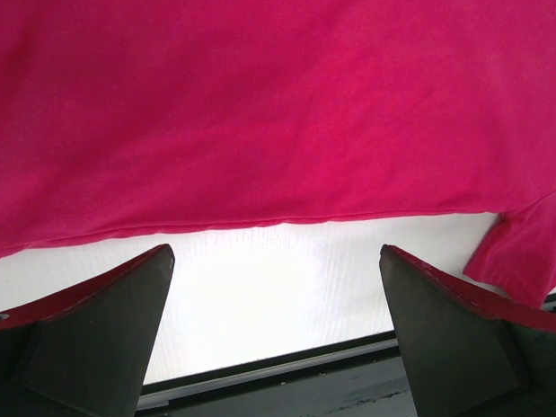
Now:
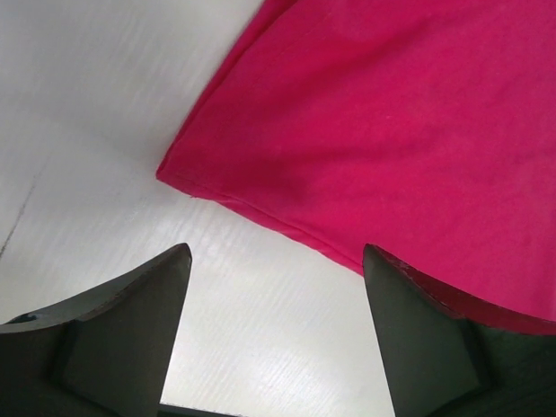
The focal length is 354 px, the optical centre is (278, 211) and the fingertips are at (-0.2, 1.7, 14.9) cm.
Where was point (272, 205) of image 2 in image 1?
[66, 229]
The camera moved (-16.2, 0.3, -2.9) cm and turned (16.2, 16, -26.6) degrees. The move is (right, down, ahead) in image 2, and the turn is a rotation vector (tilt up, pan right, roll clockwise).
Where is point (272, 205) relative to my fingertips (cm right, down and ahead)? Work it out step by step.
In image 1: (66, 229)
Lens distortion: small
Corrected for the turn = (66, 229) rotated by (-16.2, -16, 26.6) degrees = (-108, 194)
Shift in x = -108 - 272 = -380 px
Pixels from centre = -108 - 278 = -386 px
Depth = (focal length · move right - pixels from centre · move ahead) / shift = (354 · (-16.2) - (-386) · (-2.9)) / (-380) = (-5734.8 - 1119.4) / (-380) = -6854.2 / (-380) = 18.0 cm
Right of the camera = (x - centre x) · depth / focal length = (272 - 278) · 18.0 / 354 = -0.3 cm
Down from the camera = (y - centre y) · depth / focal length = (205 - 211) · 18.0 / 354 = -0.3 cm
From the fingertips = (right, down, depth) - fingertips = (-0.3, -0.3, 18.0) - (-0.2, 1.7, 14.9) = (-0.1, -2.0, 3.1) cm
If I closed now, would that point be between the fingertips? no
